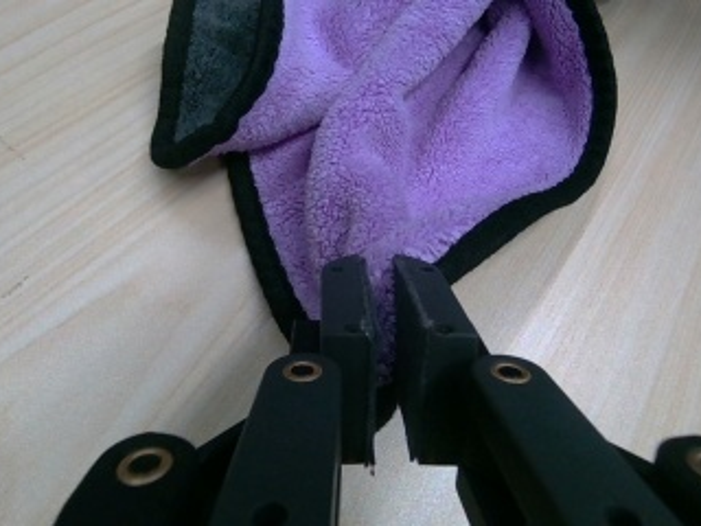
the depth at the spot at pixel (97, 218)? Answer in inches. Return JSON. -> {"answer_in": 6.0}
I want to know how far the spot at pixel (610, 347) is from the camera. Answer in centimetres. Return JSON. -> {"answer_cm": 16.4}
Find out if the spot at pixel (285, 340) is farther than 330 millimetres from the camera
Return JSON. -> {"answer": false}
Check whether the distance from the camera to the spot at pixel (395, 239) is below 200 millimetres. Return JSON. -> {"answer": true}
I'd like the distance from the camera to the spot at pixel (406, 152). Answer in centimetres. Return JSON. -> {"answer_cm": 16.9}
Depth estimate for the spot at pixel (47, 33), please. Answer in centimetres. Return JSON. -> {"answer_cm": 18.9}
